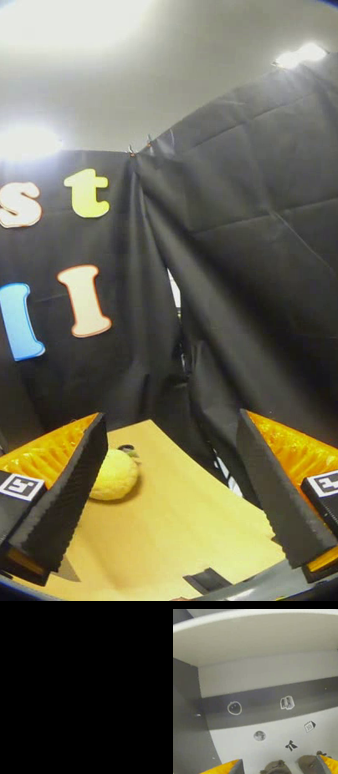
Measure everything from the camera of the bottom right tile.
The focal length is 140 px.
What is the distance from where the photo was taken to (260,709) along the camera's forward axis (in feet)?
1.360

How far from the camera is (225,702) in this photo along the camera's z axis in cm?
41.0

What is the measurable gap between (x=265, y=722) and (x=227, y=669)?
0.215 metres

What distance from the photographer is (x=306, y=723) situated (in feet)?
1.387

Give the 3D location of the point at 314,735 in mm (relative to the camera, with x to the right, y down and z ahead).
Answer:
(198, 172, 423)

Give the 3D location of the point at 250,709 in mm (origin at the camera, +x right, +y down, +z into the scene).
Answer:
(-16, 61, 413)

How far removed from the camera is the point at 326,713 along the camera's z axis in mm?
428

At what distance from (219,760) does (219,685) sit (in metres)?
0.287

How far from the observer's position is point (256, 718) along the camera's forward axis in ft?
1.358

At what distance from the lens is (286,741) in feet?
1.373

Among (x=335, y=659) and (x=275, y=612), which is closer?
(x=275, y=612)

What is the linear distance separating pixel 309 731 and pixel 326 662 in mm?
276

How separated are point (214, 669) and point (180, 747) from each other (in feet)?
0.872

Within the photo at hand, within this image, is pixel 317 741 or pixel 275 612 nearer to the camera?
pixel 275 612

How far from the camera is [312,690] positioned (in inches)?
16.62

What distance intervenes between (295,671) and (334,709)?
209mm

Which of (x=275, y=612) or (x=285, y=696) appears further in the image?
(x=285, y=696)

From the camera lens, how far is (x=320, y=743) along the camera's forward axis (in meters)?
0.425

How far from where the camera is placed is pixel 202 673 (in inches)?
15.97

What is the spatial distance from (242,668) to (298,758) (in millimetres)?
390

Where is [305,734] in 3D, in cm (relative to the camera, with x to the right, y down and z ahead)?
(16.0, 16.3, 42.2)
